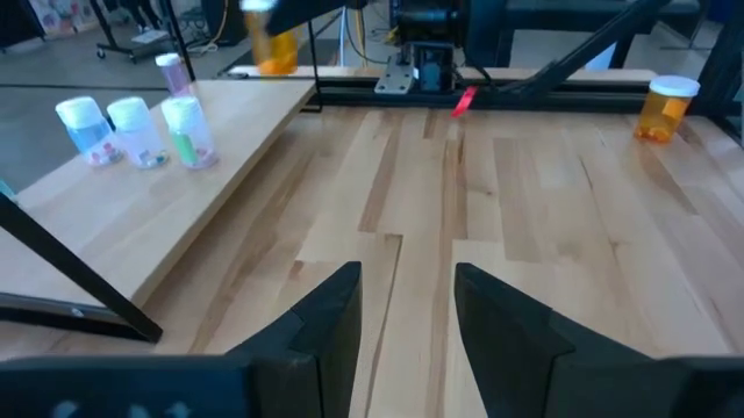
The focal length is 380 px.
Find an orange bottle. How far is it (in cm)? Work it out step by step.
Position in the image: (672, 88)
Endpoints: (656, 141), (677, 77)
Size in the image = sqrt((677 - 656)^2 + (141 - 77)^2) = 67 px
True size ≈ 7.2 cm
Distance = focal length * true size / size in the image = 380 * 7.2 / 67 = 40.8 cm
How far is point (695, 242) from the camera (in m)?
0.31
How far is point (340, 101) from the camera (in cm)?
56.6
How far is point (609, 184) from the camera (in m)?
0.38
